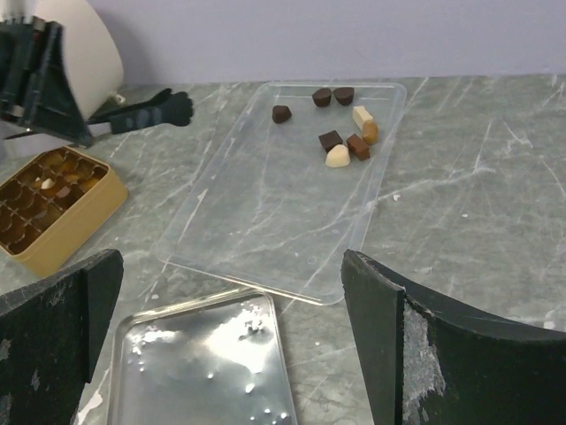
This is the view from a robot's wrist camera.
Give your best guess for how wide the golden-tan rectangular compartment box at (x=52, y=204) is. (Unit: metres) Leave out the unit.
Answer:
0.180
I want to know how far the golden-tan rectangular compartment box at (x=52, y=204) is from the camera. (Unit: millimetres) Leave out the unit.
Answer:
558
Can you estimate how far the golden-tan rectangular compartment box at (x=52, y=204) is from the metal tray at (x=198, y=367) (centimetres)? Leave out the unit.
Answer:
33.4
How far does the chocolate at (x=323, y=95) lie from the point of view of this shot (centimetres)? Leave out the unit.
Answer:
60.7
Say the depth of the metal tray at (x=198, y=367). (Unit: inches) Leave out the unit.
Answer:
15.5
